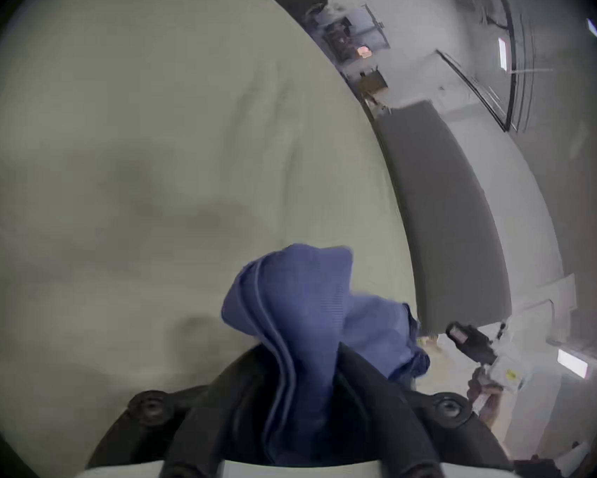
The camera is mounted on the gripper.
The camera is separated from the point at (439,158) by 91.2 centimetres.
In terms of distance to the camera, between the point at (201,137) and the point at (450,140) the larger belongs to the point at (450,140).
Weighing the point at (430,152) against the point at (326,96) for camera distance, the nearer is the point at (326,96).
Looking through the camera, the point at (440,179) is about 89.3 centimetres away.
